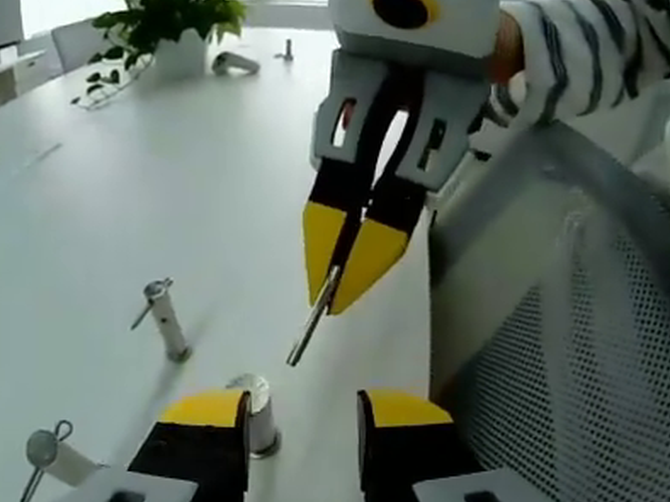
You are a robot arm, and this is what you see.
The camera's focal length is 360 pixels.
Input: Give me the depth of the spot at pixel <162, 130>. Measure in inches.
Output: 19.4 in.
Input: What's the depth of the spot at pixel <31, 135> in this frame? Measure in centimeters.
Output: 48.1 cm.
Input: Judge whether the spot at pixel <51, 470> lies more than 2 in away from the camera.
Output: Yes.
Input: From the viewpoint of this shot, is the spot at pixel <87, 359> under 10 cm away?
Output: No.
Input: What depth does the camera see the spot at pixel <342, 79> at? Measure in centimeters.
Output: 16.5 cm.
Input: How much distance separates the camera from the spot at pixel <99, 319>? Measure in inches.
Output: 8.9 in.
